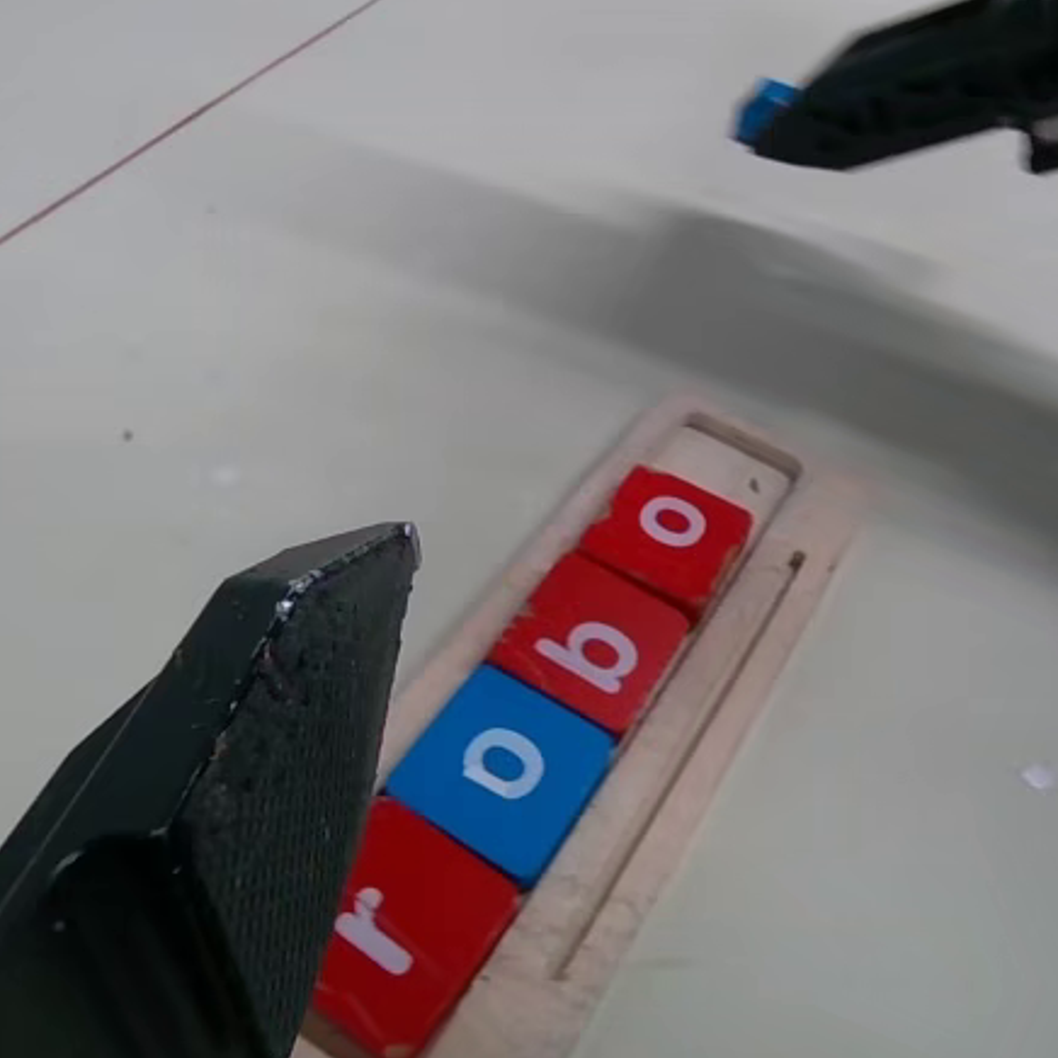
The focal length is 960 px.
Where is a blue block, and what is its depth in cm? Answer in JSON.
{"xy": [503, 770], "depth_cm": 17.2}
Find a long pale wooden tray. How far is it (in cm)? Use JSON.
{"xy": [530, 1000], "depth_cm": 15.3}
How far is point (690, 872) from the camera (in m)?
0.172
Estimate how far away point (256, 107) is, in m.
0.287
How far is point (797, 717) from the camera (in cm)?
19.7
